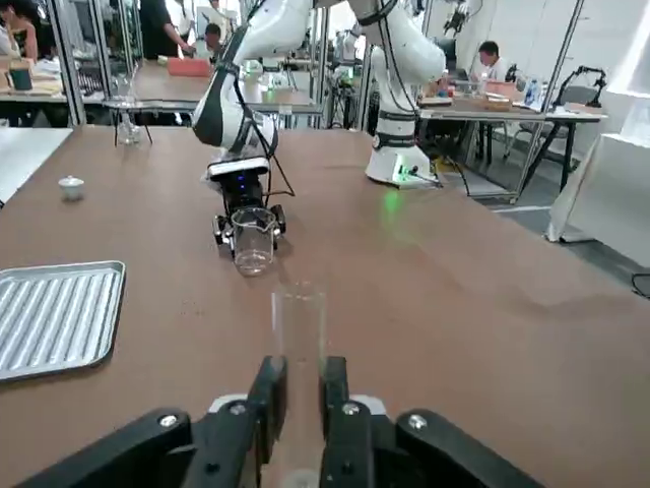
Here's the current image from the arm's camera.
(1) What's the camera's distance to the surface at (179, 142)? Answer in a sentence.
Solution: Its depth is about 56.3 in.
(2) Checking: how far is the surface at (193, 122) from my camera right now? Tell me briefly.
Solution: 28.8 in or so.
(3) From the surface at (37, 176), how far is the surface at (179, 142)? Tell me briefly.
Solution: 19.6 in
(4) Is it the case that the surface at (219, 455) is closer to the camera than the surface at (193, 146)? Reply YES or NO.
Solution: YES
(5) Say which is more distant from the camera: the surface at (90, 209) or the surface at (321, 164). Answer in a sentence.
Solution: It's the surface at (321, 164).
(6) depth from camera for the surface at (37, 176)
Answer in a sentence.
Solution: That's 40.8 in.
